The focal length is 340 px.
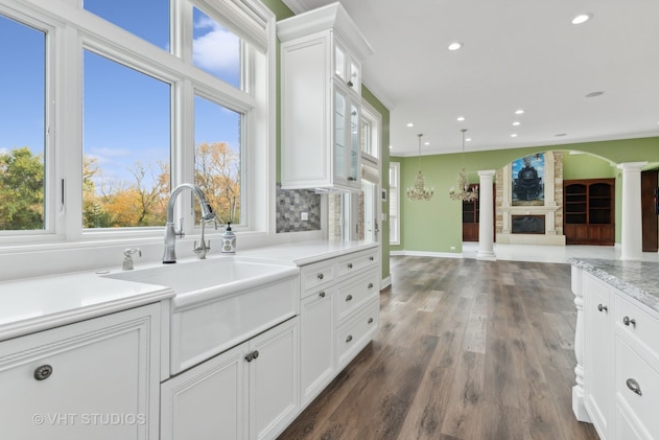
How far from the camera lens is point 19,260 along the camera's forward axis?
1.26 m

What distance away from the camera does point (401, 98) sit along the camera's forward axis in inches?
208

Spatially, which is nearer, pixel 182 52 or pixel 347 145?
pixel 182 52

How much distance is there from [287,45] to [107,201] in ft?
6.08

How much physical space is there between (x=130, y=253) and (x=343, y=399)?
1.53 metres

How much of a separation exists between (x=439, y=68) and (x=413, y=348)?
3313 mm

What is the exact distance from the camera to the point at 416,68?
13.7 feet

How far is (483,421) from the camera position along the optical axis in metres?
1.93

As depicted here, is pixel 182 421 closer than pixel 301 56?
Yes

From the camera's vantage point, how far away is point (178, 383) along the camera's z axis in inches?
44.5

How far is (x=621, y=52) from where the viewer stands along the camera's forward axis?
3731 millimetres

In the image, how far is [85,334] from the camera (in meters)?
0.87

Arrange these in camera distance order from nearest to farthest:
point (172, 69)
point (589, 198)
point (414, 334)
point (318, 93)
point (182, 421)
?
point (182, 421), point (172, 69), point (318, 93), point (414, 334), point (589, 198)

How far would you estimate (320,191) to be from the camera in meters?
3.28

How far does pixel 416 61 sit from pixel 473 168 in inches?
227

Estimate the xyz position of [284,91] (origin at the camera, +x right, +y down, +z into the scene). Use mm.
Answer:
(-371, -1068, 2795)

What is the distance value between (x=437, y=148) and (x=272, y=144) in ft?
24.2

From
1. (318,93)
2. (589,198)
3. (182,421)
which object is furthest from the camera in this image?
(589,198)

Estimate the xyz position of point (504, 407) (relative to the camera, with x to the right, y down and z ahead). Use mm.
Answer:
(1077, 1146, 2065)

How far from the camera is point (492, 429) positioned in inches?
73.0

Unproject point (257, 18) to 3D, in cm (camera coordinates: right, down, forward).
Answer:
(-54, -152, 253)

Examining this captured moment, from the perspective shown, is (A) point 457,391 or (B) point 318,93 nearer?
(A) point 457,391

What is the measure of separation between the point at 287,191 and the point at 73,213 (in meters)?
1.64
